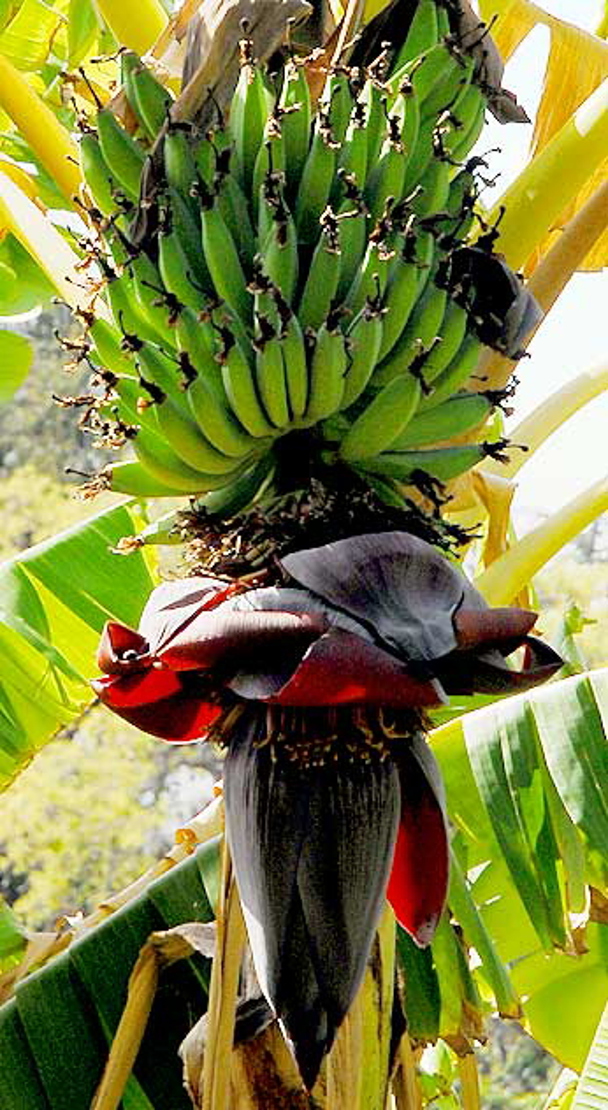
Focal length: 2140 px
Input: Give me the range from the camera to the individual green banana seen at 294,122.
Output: 1.57 m
